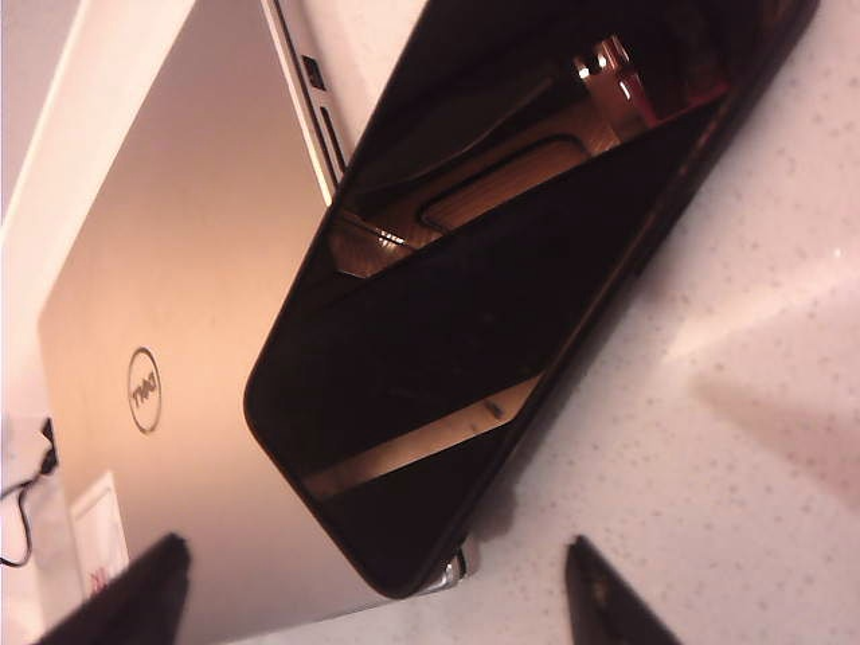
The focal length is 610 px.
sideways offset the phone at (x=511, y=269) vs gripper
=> right 24 millimetres
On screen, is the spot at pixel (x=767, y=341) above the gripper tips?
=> yes
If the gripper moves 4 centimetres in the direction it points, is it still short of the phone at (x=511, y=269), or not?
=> yes
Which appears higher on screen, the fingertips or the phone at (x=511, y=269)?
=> the phone at (x=511, y=269)
